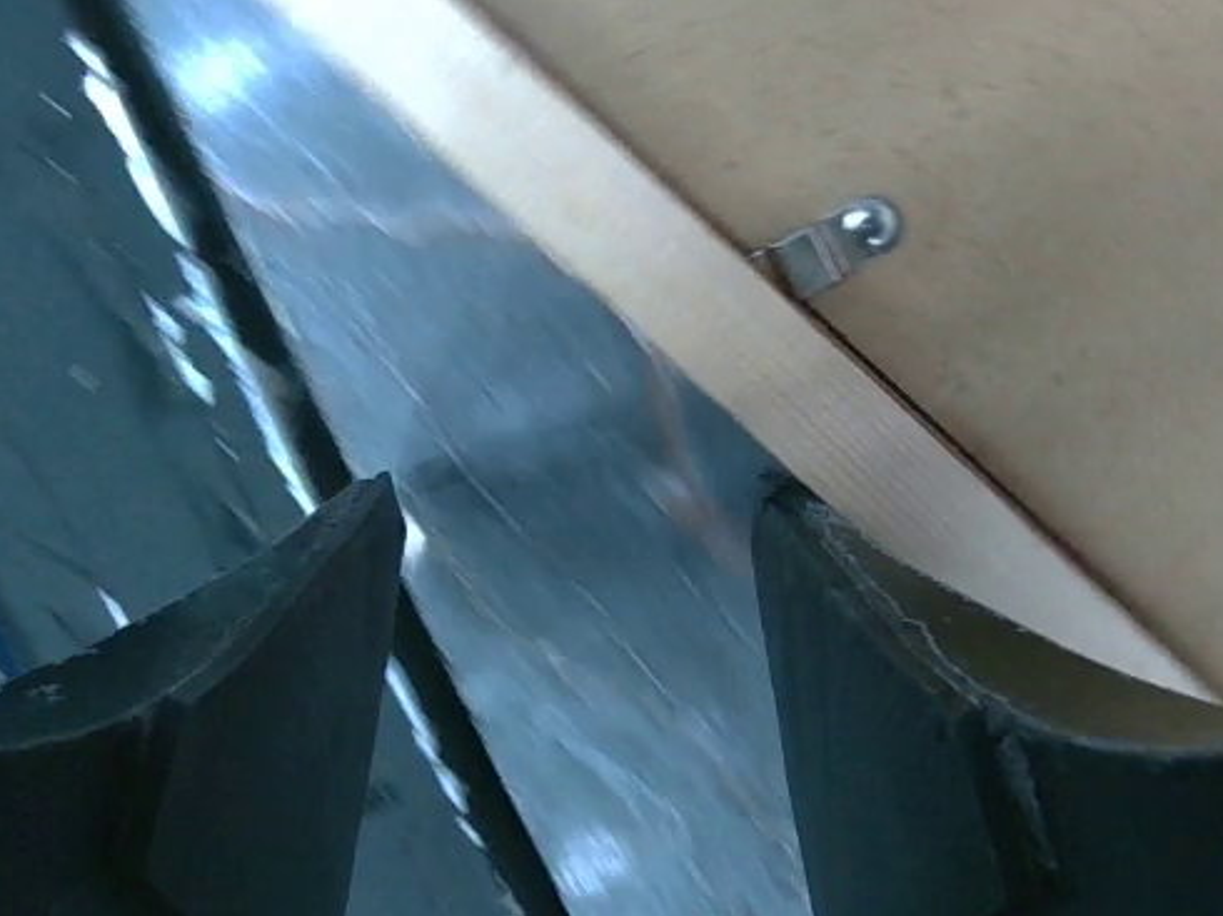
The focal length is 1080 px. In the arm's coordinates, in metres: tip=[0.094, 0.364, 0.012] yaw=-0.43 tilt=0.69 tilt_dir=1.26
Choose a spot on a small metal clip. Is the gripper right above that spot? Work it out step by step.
Small metal clip: at (807, 263)
Spot straight below the gripper: (579, 487)
Gap right in the picture ≈ 0.031 m
Gap up in the picture ≈ 0.033 m
Picture right, in the arm's axes = (cos(yaw), sin(yaw)) = (cos(-0.43), sin(-0.43)) = (0.909, -0.417)
Picture up, in the arm's axes = (-sin(yaw), cos(yaw)) = (0.417, 0.909)
Move = gap right × picture right + gap up × picture up = 0.031 × (0.909, -0.417) + 0.033 × (0.417, 0.909) = (0.042, 0.017) m
New position = tip + move = (0.094, 0.364) + (0.042, 0.017) = (0.136, 0.381) m
Length of the move = √(0.042² + 0.017²) = 0.045 m
Lined up (within 0.02 m)? 0.045 ≥ 0.02, so no
